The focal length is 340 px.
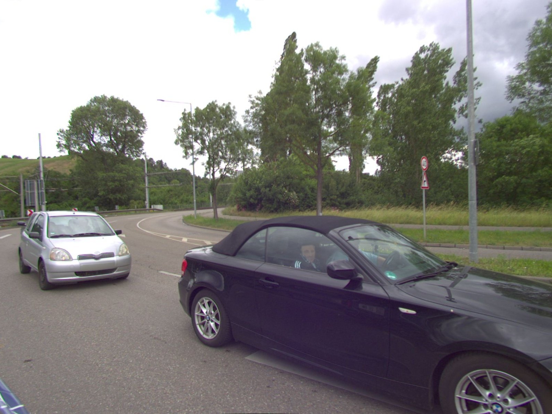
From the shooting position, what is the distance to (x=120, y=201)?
7235cm

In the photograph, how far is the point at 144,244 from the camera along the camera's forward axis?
50.4ft

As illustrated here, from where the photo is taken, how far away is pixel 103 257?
265 inches

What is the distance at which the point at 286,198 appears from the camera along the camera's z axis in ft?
109

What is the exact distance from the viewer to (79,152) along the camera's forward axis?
68017 millimetres

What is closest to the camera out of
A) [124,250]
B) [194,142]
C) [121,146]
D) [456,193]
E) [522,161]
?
[124,250]

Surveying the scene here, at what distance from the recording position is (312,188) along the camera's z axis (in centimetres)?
3466

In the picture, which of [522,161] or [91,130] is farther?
[91,130]

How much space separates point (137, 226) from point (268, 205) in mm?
12558

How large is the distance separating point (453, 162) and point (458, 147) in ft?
10.2

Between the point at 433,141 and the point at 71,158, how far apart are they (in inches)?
2620

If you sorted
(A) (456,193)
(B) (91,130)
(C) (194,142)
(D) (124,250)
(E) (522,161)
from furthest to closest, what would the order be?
(B) (91,130) → (A) (456,193) → (E) (522,161) → (C) (194,142) → (D) (124,250)

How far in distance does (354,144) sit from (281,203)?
15.9 metres

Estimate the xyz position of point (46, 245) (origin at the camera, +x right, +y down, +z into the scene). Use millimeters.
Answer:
(-4550, 737, 6619)

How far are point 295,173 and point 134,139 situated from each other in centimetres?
5251

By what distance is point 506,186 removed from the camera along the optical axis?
33.9 metres

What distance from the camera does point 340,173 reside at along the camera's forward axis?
35046 millimetres

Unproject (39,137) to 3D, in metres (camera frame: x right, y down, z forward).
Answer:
(-31.40, -8.99, 44.46)

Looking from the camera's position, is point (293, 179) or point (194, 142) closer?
point (194, 142)

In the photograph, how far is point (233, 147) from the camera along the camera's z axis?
24.8m

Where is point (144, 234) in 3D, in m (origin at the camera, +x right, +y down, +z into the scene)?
(-8.47, 1.68, 21.77)

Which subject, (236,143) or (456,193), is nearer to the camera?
(236,143)

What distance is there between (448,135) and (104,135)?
62.4 meters
